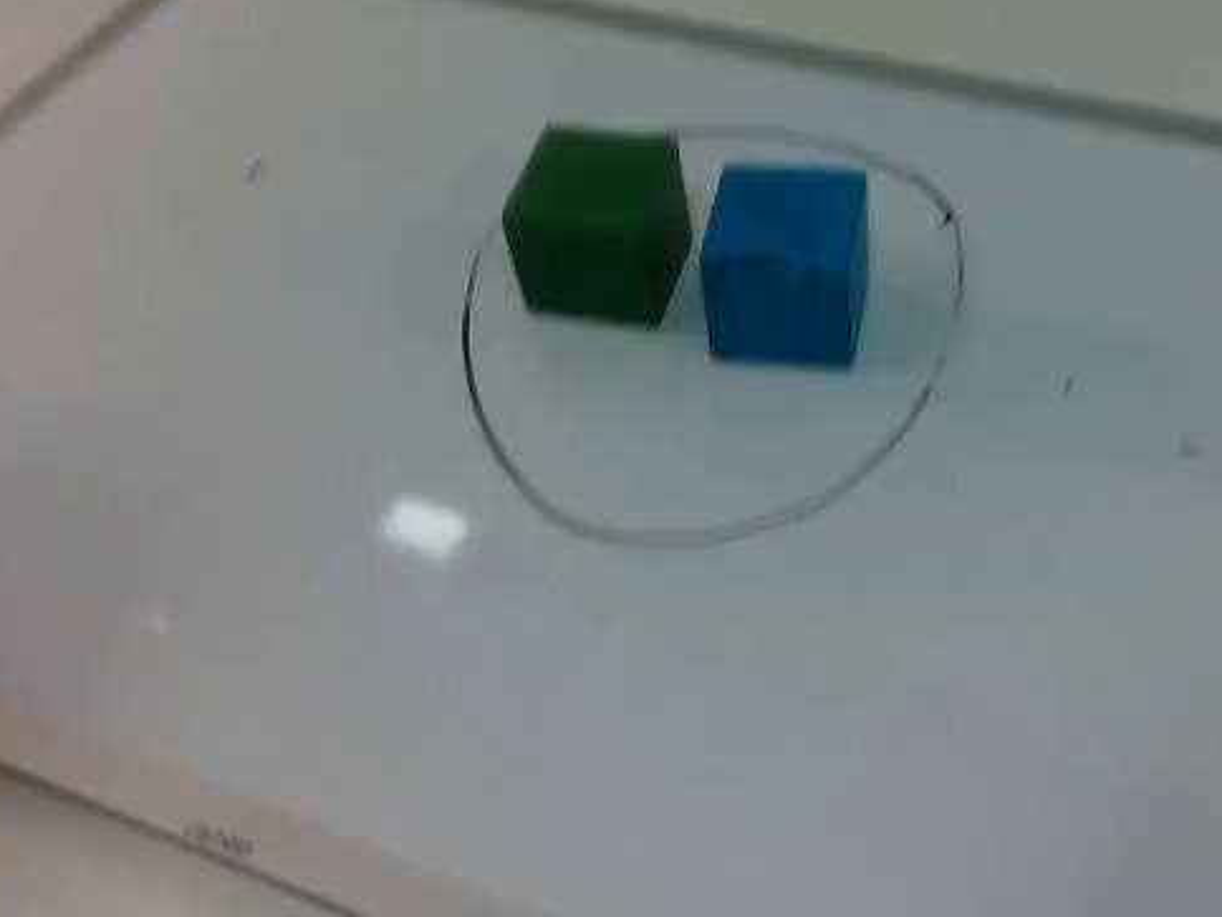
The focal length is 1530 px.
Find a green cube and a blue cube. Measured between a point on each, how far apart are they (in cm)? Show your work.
Green cube: at (597, 215), depth: about 50.0 cm
Blue cube: at (788, 228), depth: about 48.6 cm
Offset in the image plane: about 6.3 cm
Depth offset = 50.0 - 48.6 = 1.4 cm
Distance = sqrt(offset in the image plane^2 + depth offset^2) = sqrt(6.3^2 + 1.4^2) = 6.5 cm
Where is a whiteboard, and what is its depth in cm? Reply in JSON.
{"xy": [289, 627], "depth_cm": 45.5}
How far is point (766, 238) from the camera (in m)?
0.482
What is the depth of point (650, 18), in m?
0.668
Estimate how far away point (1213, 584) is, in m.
0.445
